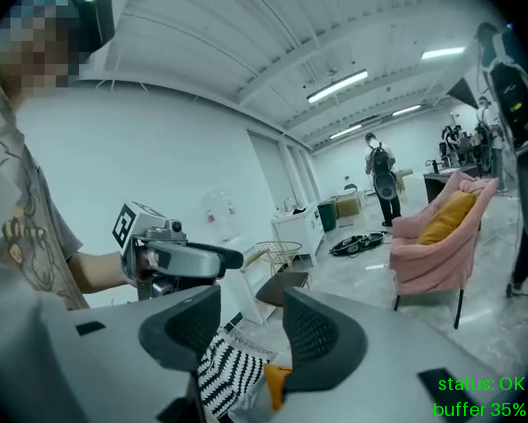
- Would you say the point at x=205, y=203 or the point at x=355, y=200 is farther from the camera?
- The point at x=355, y=200
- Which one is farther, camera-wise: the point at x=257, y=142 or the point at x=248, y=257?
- The point at x=257, y=142
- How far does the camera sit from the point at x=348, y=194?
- 3.79 m
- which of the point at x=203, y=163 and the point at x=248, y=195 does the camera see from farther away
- The point at x=248, y=195
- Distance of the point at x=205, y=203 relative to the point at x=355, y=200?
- 3.78 m
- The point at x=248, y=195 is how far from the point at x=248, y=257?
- 0.95 m
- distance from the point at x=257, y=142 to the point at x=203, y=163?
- 1.83 m
